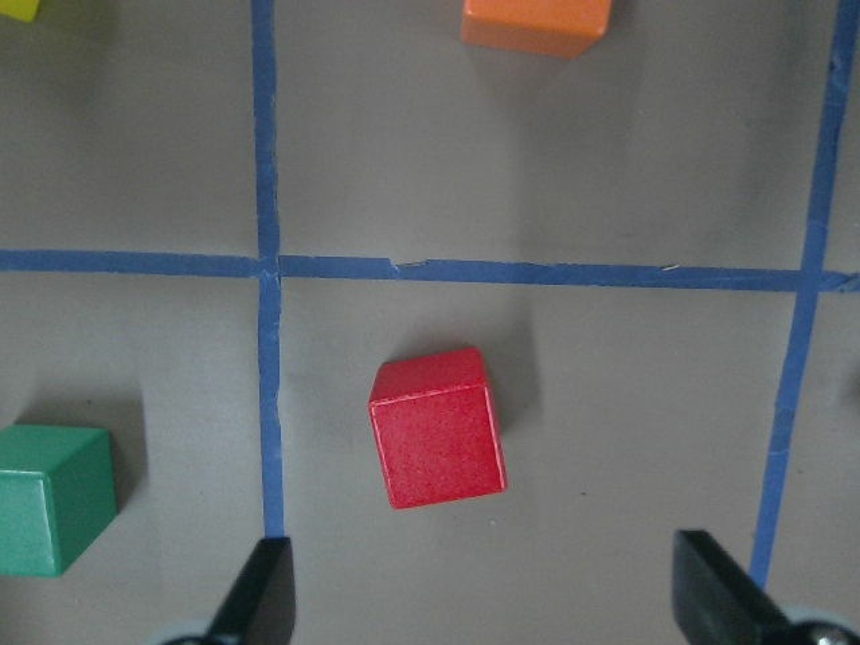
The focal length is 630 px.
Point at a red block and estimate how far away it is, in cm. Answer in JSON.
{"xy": [434, 422], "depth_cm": 24.8}
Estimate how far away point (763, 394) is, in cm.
29.6
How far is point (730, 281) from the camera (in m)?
0.284
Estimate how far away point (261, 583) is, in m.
0.123
